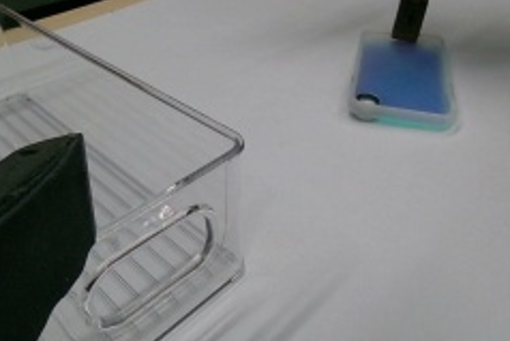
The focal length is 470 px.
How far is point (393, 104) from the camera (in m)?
0.340
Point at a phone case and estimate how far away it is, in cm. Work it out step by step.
Position in the image: (399, 95)
Opposite edges: (353, 78), (451, 83)
Size in the image = √((451 − 353)² + (83 − 78)²) = 98 px
Physical size ≈ 7.7 cm
Depth = focal length × physical size ÷ size in the image = 470 × 7.7 ÷ 98 = 36.9 cm
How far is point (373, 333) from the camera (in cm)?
19.7
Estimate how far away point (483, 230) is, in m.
0.244
